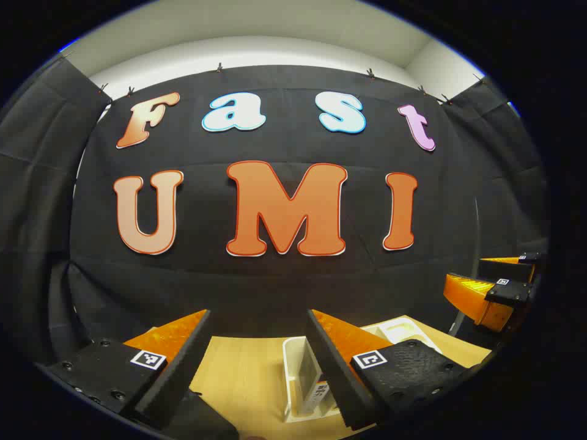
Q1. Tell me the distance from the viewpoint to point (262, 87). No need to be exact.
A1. 62 cm

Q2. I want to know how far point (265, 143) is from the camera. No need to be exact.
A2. 61 cm

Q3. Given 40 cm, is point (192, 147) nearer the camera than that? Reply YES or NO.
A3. NO

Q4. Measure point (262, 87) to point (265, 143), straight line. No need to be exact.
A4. 33 cm

